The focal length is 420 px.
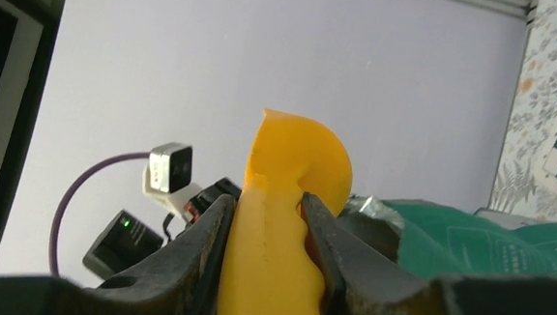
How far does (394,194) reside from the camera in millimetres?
880

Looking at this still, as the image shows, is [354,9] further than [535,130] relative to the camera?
Yes

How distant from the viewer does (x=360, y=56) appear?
0.882 meters

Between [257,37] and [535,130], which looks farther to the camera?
[257,37]

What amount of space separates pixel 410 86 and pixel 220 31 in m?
0.416

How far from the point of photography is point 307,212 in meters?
0.126

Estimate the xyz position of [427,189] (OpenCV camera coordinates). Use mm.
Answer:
(313, 68, 882)

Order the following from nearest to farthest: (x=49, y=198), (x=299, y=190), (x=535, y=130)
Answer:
(x=299, y=190), (x=535, y=130), (x=49, y=198)

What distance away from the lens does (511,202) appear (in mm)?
727

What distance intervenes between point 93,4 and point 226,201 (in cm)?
88.6

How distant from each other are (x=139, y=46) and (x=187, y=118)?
7.13 inches

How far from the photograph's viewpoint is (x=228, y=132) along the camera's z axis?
870mm

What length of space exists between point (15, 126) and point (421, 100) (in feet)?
7.450

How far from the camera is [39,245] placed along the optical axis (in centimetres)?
85.7

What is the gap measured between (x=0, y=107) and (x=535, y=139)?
254.4 centimetres

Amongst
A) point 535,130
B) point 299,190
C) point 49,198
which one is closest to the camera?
point 299,190

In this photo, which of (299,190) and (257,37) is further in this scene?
(257,37)

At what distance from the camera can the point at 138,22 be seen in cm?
86.8

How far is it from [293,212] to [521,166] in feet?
2.381

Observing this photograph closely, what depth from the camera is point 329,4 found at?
2.890 ft

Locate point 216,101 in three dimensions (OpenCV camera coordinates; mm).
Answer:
(-131, -116, 870)

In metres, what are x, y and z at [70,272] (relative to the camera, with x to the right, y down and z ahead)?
(-0.437, 0.240, 0.865)

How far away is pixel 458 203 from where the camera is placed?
34.83 inches
